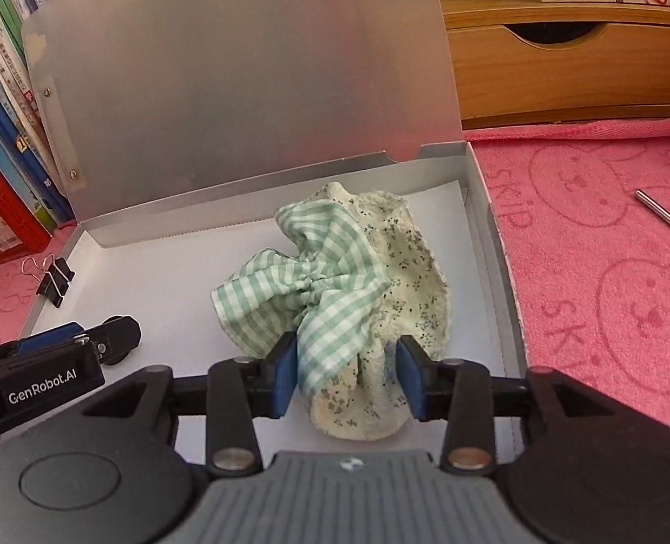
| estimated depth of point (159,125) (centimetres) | 26 |
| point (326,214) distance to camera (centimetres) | 17 |
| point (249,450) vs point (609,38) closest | point (249,450) |
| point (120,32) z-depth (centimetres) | 22 |
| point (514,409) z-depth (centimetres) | 8 |
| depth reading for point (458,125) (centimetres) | 22 |
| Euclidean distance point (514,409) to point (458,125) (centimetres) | 18 |
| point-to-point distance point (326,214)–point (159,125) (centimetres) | 17 |
